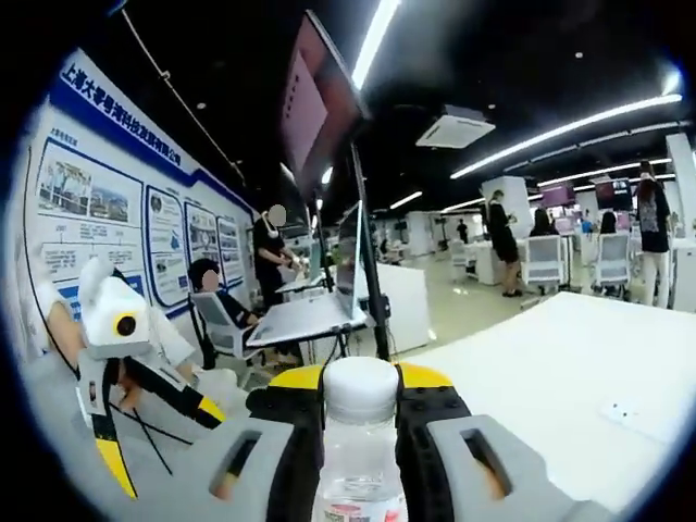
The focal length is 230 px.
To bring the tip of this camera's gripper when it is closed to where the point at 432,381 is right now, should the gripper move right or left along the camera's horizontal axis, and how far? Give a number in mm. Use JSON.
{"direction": "right", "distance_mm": 19}

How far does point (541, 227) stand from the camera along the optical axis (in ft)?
7.30

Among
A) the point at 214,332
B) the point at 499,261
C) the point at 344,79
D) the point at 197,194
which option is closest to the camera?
the point at 344,79

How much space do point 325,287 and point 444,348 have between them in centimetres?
106.8

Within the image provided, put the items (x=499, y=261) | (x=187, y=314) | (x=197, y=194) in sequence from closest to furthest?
(x=187, y=314), (x=197, y=194), (x=499, y=261)

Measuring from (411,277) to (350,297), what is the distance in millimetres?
1626

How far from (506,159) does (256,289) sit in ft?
19.28

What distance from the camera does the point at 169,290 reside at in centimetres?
154.3

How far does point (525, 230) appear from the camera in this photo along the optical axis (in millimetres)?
4343

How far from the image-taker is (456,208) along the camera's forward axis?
519.4 cm

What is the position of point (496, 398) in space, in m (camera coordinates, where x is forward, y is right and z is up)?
(0.312, 0.250, -0.243)

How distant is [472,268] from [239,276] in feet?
14.45

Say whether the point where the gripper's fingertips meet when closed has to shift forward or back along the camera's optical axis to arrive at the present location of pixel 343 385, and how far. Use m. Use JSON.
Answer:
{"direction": "back", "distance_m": 0.044}

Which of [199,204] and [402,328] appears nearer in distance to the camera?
[402,328]

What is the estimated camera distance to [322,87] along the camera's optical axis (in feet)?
1.18

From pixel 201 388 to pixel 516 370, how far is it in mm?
941

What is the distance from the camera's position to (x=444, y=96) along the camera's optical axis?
2.08 meters

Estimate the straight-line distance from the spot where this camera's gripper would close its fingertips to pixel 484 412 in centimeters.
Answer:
32.4

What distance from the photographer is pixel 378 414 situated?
84mm

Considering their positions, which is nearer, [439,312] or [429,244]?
[439,312]

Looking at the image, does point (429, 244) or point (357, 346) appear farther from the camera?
point (429, 244)

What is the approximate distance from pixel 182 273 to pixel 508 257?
4.11m

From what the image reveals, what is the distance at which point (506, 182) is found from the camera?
442.5cm

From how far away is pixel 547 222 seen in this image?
216.4 cm

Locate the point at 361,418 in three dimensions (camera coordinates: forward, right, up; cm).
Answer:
(8.3, 0.1, -6.6)

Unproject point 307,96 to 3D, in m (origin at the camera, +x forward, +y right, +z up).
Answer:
(0.433, -0.126, 0.409)

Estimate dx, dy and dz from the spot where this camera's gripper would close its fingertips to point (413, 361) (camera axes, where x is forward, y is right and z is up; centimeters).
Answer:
(40.0, 12.4, -18.5)
